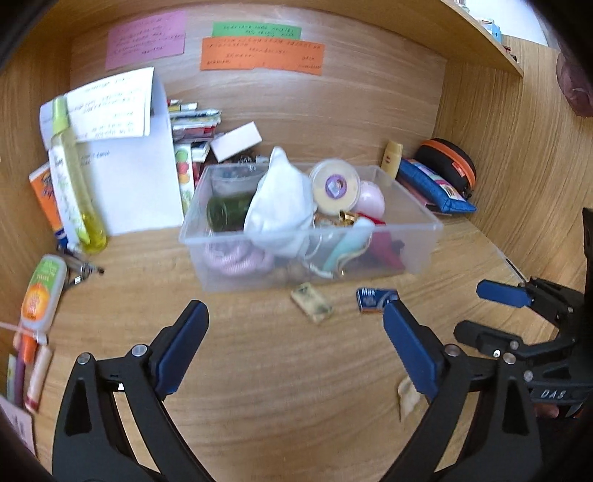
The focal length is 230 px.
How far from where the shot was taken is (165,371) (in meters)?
0.06

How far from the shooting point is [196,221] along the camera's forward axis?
198 mm

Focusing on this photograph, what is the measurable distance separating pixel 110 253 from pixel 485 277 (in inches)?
21.10

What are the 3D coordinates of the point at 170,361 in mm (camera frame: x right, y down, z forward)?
(-46, 44, 65)

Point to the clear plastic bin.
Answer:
(314, 236)

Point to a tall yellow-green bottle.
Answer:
(71, 178)

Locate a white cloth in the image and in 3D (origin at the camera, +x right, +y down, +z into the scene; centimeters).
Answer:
[282, 208], at (-1.3, -2.8, 19.3)

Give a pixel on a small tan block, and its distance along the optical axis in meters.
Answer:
(310,301), 0.201 meters

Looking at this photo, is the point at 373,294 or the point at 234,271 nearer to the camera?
the point at 234,271

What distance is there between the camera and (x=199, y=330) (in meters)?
0.10

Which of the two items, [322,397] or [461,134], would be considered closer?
[322,397]

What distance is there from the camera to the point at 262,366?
15.7 cm

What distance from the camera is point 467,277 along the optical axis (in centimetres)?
25.5

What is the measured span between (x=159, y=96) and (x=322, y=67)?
27.7 centimetres

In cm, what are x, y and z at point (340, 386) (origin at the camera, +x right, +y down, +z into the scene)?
(3.3, 11.3, 14.8)

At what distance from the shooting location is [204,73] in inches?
10.45

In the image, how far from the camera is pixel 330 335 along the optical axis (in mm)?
185

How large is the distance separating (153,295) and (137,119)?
0.17 metres

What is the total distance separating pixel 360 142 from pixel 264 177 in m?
0.30

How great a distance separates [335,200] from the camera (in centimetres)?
25.6

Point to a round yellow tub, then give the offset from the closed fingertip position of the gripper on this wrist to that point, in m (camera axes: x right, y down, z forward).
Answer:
[335,185], offset (0.044, -0.098, 0.121)
